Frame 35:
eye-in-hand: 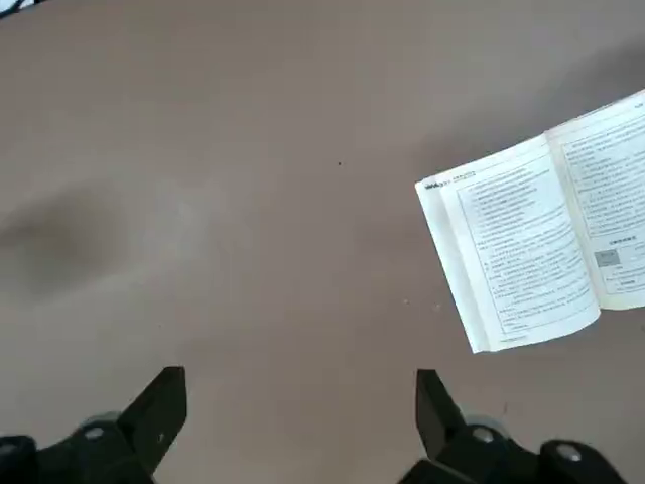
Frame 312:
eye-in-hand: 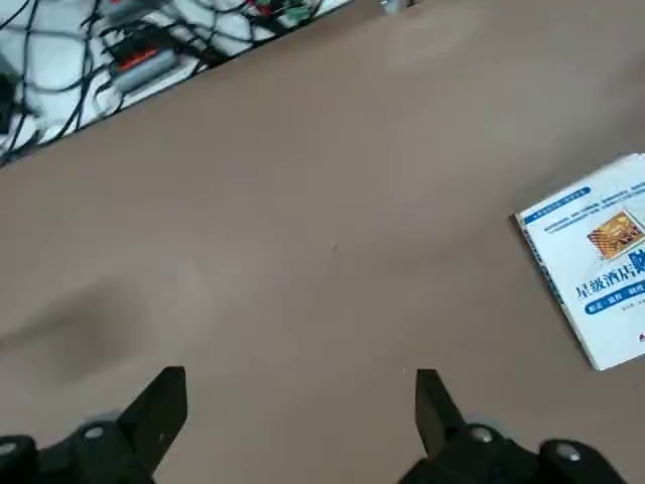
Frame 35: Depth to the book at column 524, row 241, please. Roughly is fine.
Looks like 455 millimetres.
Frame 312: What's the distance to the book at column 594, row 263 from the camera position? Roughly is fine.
Maybe 500 millimetres.
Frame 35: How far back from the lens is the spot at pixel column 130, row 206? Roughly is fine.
Roughly 490 millimetres from the viewpoint.
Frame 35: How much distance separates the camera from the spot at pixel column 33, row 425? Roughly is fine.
The spot at pixel column 33, row 425 sits about 540 millimetres away.
